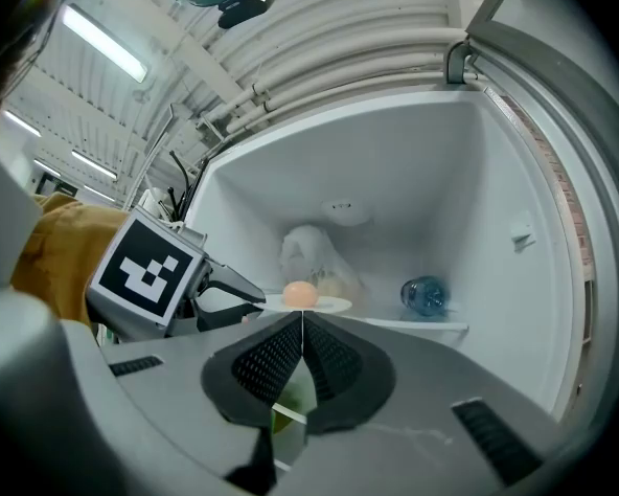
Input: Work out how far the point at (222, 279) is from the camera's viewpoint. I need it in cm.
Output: 17 centimetres
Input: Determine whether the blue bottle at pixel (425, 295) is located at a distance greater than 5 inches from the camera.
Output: yes
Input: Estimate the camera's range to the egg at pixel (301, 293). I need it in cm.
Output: 23 centimetres
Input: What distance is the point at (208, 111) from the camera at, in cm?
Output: 116 centimetres
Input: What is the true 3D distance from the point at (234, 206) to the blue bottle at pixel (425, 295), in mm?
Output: 416 millimetres
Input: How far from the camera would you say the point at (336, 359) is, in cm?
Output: 8 centimetres
